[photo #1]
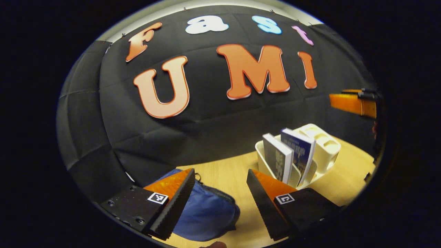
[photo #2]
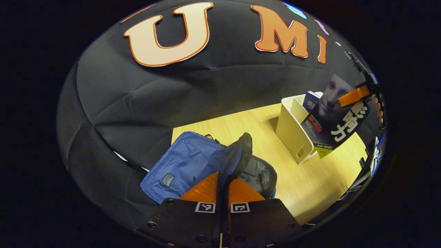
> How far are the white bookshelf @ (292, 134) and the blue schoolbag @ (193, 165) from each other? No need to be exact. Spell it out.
Thirty-nine centimetres.
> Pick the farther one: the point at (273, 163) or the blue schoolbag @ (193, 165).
The point at (273, 163).
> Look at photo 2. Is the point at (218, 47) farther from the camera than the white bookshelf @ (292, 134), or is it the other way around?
The white bookshelf @ (292, 134).
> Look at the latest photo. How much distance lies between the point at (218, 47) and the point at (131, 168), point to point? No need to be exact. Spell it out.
Eighty-seven centimetres.
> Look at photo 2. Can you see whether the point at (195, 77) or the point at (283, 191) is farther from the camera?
The point at (195, 77).
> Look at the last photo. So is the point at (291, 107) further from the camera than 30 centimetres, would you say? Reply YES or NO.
YES.
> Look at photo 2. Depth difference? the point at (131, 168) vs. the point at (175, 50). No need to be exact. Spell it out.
Twenty-two centimetres.
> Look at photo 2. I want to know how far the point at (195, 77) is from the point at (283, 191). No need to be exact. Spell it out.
Sixty-two centimetres.
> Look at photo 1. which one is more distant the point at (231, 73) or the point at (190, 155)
The point at (190, 155).
